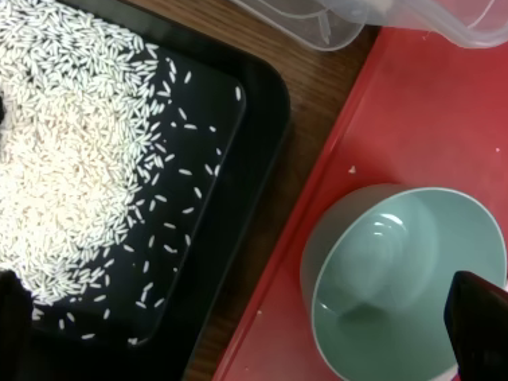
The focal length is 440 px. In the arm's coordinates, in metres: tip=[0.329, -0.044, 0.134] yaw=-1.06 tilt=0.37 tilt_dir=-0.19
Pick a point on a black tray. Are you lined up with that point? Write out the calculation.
Black tray: at (258, 98)
Where the gripper would land: (170, 157)
Offset right in the picture: about 0.046 m
Offset up in the picture: about 0.031 m
Picture right, in the arm's axes = (cos(yaw), sin(yaw)) = (cos(-1.06), sin(-1.06)) = (0.489, -0.872)
Picture up, in the arm's axes = (-sin(yaw), cos(yaw)) = (0.872, 0.489)
Move = offset right * picture right + offset up * picture up = 0.046 * (0.489, -0.872) + 0.031 * (0.872, 0.489) = (0.050, -0.025) m
New position = tip + move = (0.329, -0.044) + (0.050, -0.025) = (0.379, -0.069) m
Length of the move = sqrt(0.050^2 + (-0.025)^2) = 0.056 m
Lined up (within 0.02 m)? 0.056 >= 0.02, so no
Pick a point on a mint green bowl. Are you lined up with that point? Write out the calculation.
Mint green bowl: at (406, 280)
Where the gripper would land: (170, 157)
Offset right in the picture: about 0.152 m
Offset up in the picture: about -0.090 m
Picture right, in the arm's axes = (cos(yaw), sin(yaw)) = (cos(-1.06), sin(-1.06)) = (0.489, -0.872)
Picture up, in the arm's axes = (-sin(yaw), cos(yaw)) = (0.872, 0.489)
Move = offset right * picture right + offset up * picture up = 0.152 * (0.489, -0.872) + (-0.090) * (0.872, 0.489) = (-0.004, -0.177) m
New position = tip + move = (0.329, -0.044) + (-0.004, -0.177) = (0.325, -0.221) m
Length of the move = sqrt((-0.004)^2 + (-0.177)^2) = 0.177 m
Lined up (within 0.02 m)? 0.177 >= 0.02, so no
